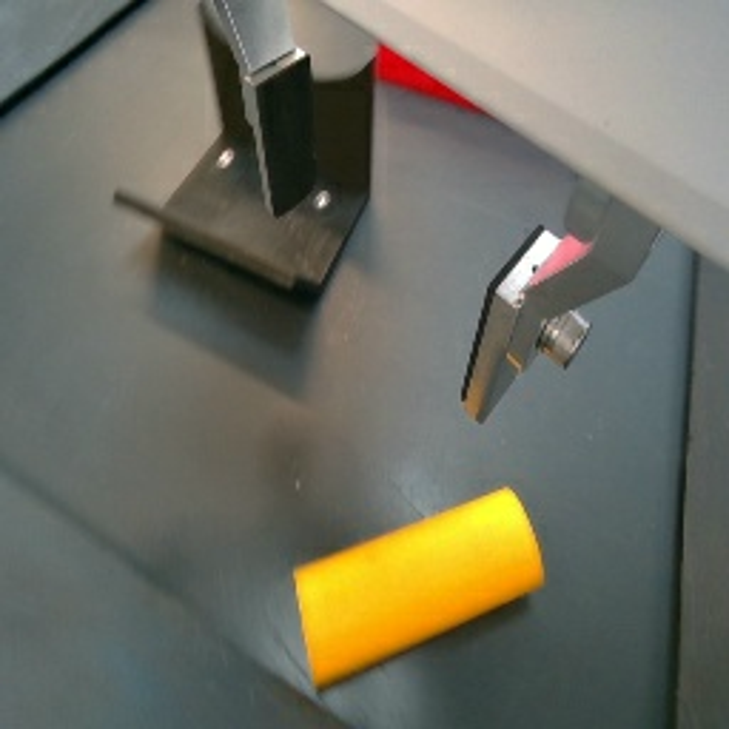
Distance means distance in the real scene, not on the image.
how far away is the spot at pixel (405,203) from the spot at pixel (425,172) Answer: 3.0 cm
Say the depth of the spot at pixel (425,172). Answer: 32.2 cm
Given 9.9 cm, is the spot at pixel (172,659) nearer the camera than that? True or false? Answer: false
